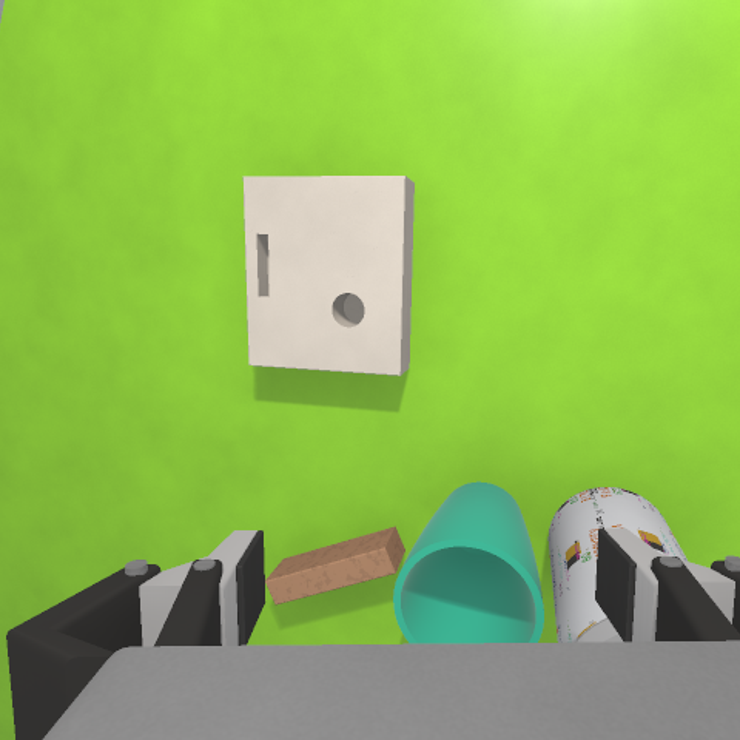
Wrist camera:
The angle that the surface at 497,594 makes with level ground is 83 deg.
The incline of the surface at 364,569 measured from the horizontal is 0 deg.
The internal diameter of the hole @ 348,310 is 0.7 in.
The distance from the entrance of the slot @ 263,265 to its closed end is 0.5 in.
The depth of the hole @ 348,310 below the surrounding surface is 0.8 in.
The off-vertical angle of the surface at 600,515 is 0 deg.
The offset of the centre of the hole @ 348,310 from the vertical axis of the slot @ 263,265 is 2.1 in.
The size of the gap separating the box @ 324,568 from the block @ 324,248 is 4.0 in.
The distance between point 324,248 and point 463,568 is 7.8 in.
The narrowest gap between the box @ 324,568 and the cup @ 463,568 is 1.0 in.
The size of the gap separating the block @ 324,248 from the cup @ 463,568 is 2.9 in.
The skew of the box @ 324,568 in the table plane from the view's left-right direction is 23 deg.
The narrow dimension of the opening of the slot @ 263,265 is 0.3 in.
